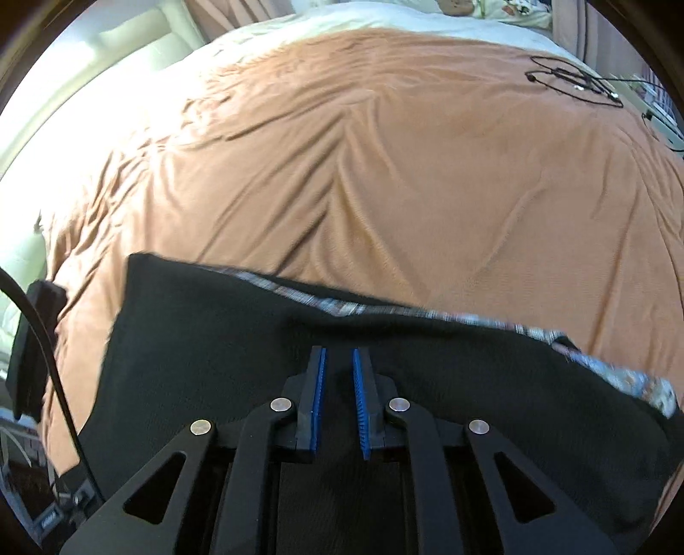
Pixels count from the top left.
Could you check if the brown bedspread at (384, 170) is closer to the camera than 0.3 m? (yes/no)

Yes

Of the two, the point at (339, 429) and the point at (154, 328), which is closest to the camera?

The point at (339, 429)

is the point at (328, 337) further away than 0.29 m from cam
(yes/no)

No

